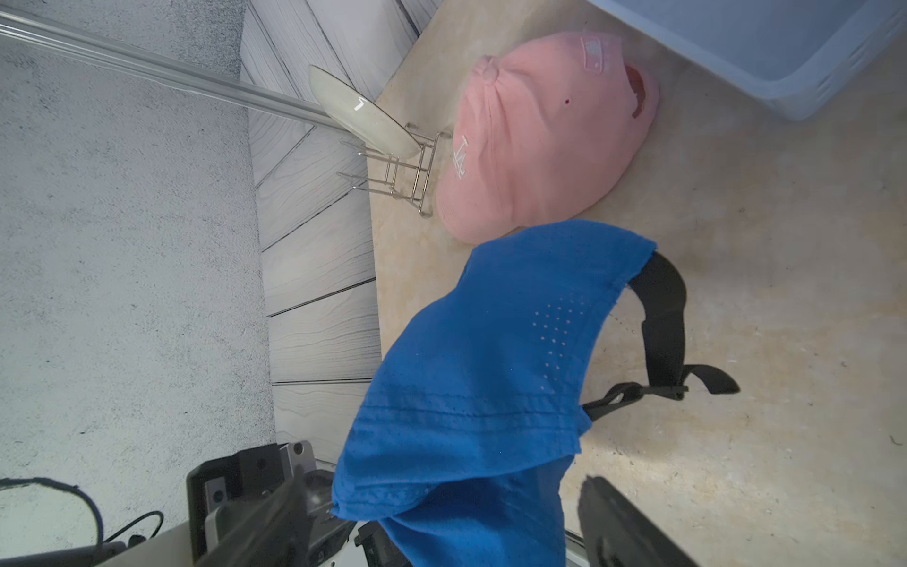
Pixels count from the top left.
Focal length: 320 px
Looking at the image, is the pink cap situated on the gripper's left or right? Right
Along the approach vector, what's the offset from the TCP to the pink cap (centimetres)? ~22.9 cm
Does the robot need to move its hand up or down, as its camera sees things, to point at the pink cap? Up
